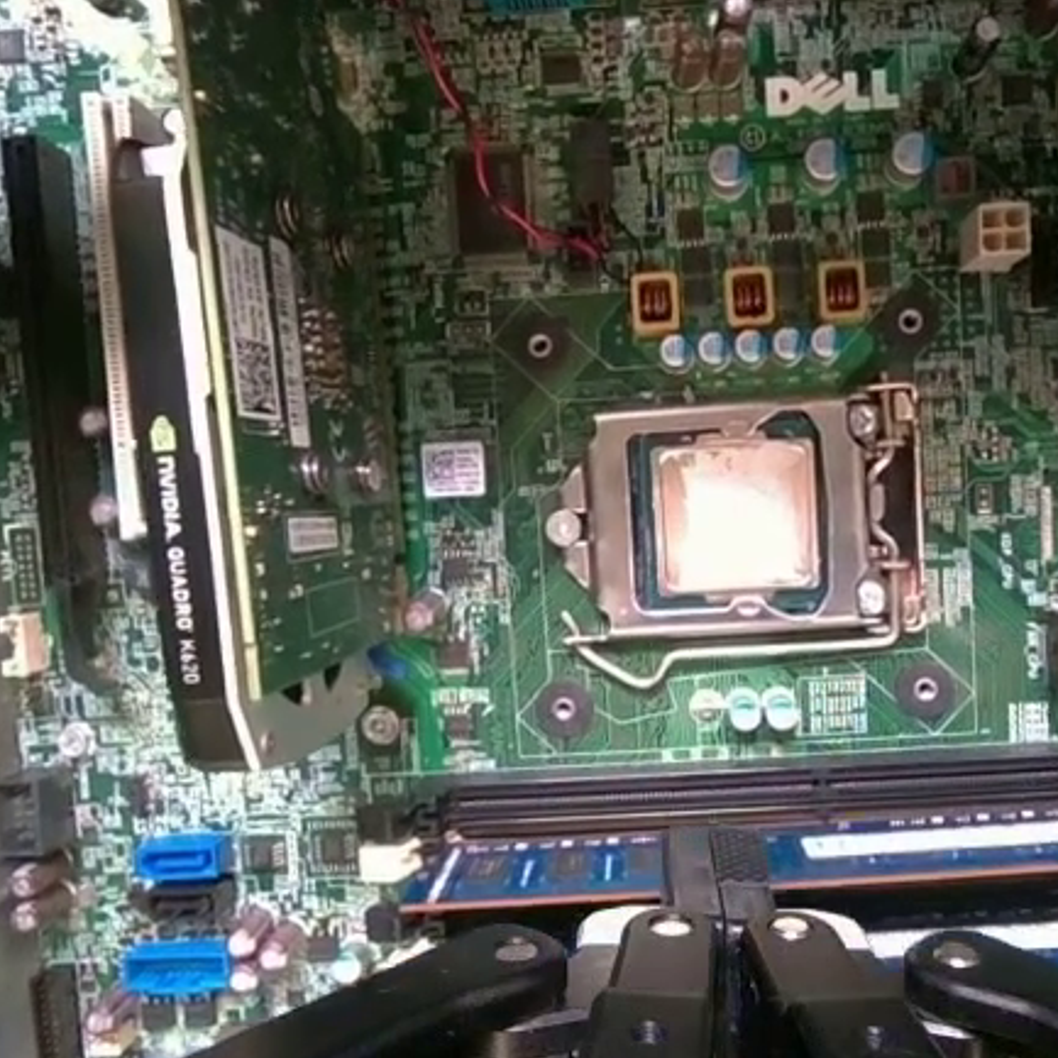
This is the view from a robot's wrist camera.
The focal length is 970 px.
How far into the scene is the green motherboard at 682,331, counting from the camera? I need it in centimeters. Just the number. 19.6
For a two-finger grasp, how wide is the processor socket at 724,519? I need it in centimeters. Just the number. 4.7
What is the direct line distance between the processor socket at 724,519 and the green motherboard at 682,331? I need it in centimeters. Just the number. 3.9
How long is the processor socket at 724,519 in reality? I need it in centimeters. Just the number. 7.5
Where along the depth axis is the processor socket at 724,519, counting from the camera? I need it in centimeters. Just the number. 19.4
